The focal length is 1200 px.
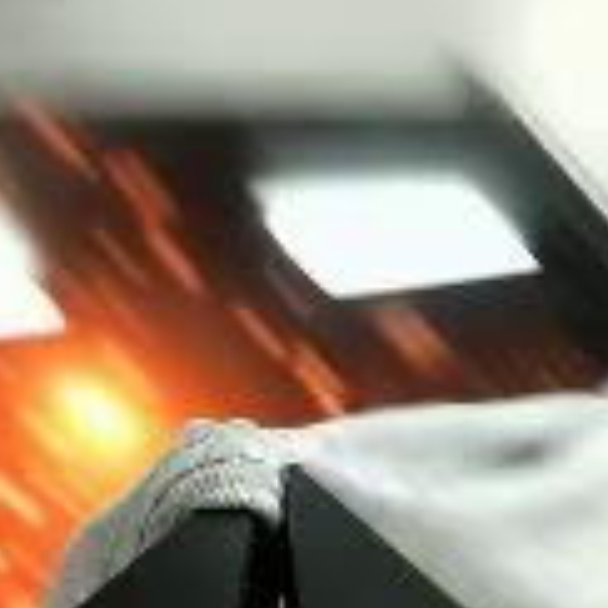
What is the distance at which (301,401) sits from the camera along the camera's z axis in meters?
0.999

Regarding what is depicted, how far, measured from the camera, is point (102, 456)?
34.11 inches

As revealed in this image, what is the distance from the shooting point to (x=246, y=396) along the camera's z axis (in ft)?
3.199

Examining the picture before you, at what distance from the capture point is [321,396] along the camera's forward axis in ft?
3.325
